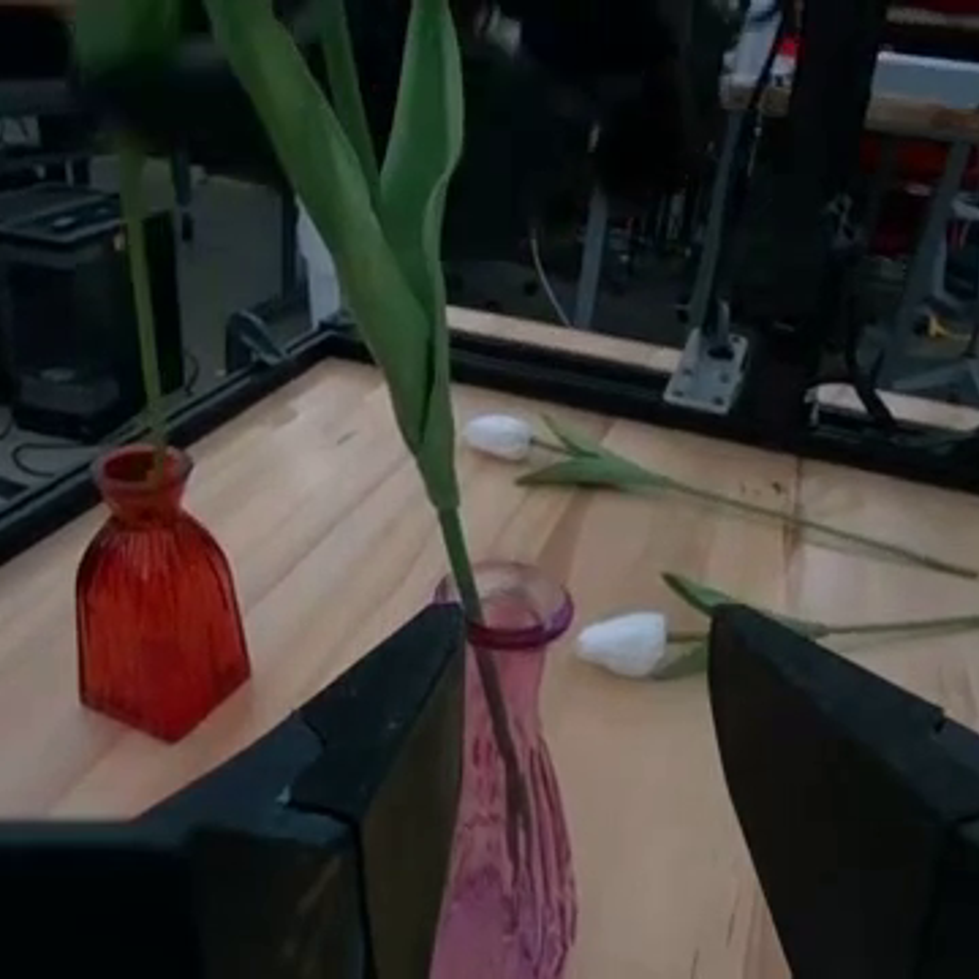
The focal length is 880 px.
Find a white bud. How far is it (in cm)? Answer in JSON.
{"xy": [624, 643], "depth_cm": 42.6}
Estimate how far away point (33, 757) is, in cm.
34.7
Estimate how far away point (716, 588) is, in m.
0.493
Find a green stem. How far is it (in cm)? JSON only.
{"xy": [689, 490], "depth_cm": 58.8}
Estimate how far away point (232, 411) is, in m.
0.626
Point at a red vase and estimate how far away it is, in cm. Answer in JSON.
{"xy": [159, 602], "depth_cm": 34.0}
